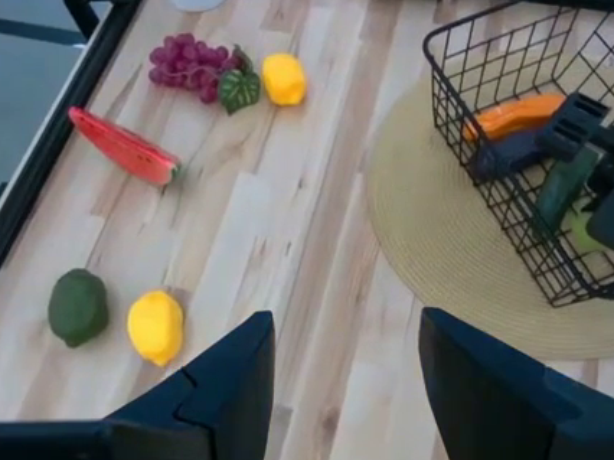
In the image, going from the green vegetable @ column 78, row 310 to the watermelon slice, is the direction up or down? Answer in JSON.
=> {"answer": "up"}
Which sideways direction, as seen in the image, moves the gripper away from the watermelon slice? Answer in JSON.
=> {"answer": "right"}
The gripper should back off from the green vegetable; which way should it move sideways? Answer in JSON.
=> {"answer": "right"}
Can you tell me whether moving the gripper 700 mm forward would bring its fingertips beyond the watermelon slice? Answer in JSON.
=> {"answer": true}
